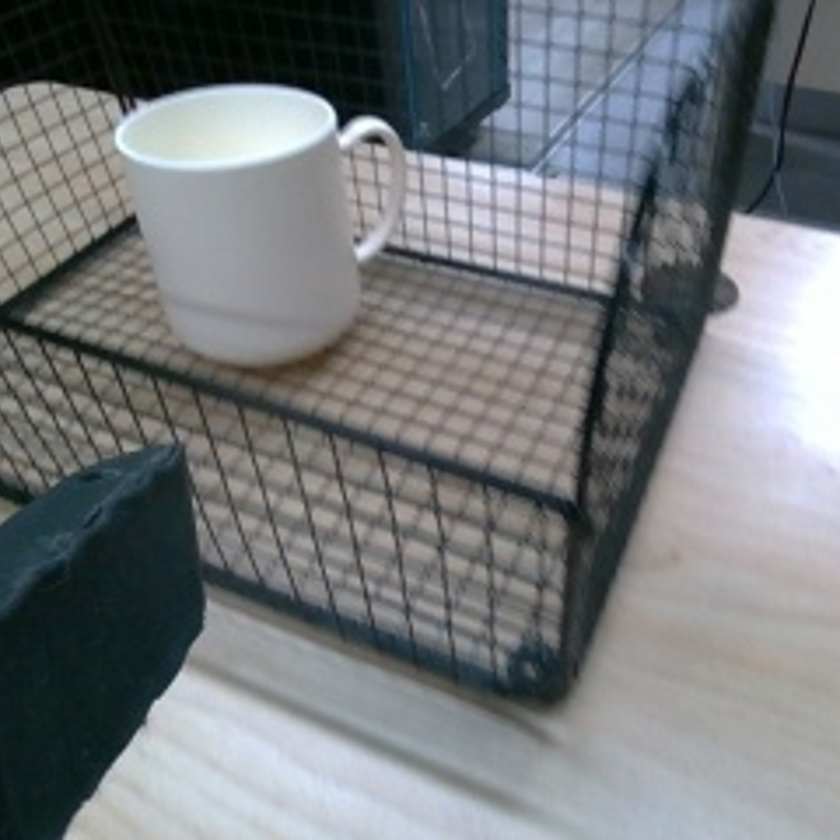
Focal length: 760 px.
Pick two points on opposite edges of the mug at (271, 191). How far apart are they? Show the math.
Real size ≈ 11.6 cm
Endpoints: (243, 85), (315, 352)
Apparent size = √((315 − 243)² + (352 − 85)²) = 277 px
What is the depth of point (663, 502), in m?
0.29
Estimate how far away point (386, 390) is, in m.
0.33
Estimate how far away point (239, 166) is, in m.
0.26
